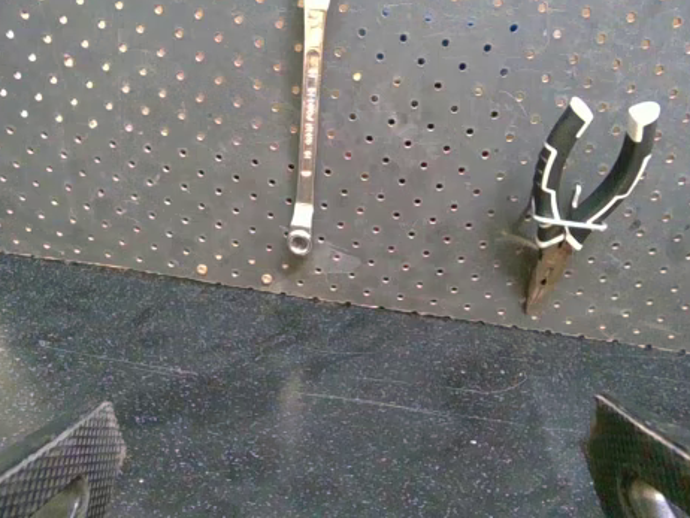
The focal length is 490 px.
Operator: To get my fingers lined up with the silver wrench, which way and how far do I move sideways?
Robot: 1.2 in to the left.
Operator: from the fingertips, is the pliers under 7 in away
(Y/N)
Robot: N.
Operator: From what the wrist cam shows, up or down to be dead-on the pegboard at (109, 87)?
Robot: Up.
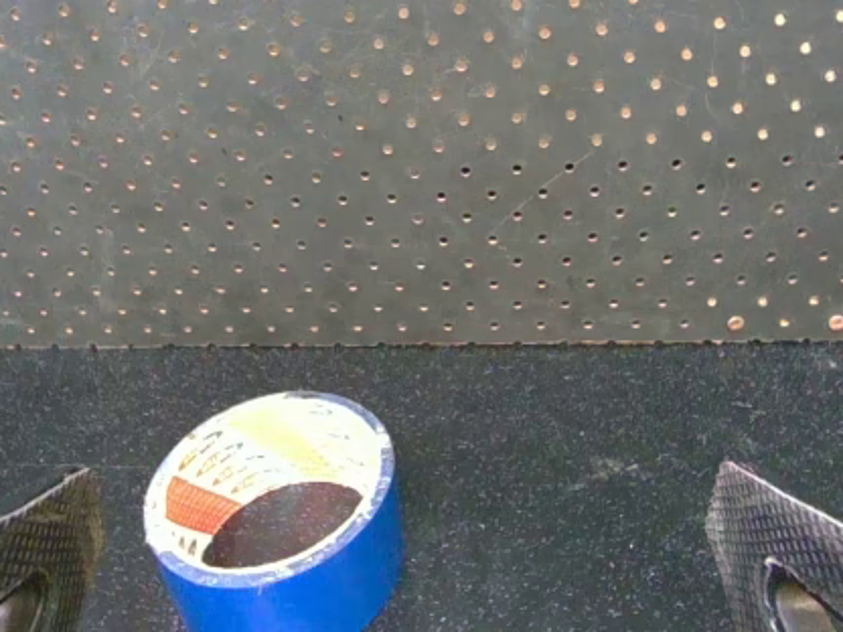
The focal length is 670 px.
Operator: To get my fingers lined up with the tape roll, which way and how far do I move sideways?
Robot: 2.4 in to the left.
Operator: from the fingertips, is the pegboard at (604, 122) under 20 in away
(Y/N)
Robot: Y.
Operator: From what the wrist cam shows, up or down to be dead-on the tape roll?
Robot: Down.
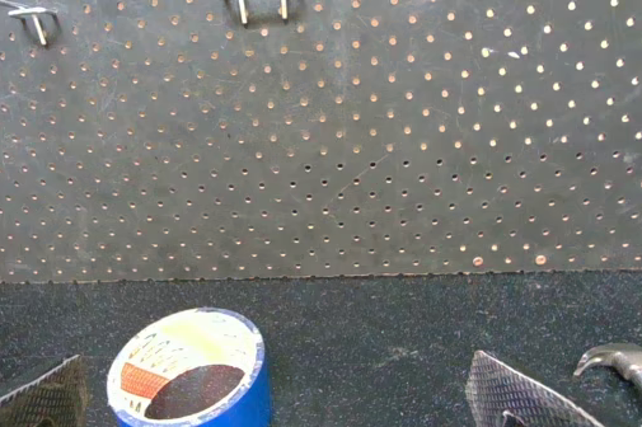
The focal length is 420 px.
Operator: To get my fingers lined up with the pegboard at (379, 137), which way and how far do I move sideways?
Robot: 2.8 in to the right.
Operator: from the fingertips, is the hammer under 5 in away
(Y/N)
Robot: N.
Operator: From what the wrist cam shows, up or down to be dead-on the tape roll?
Robot: Down.
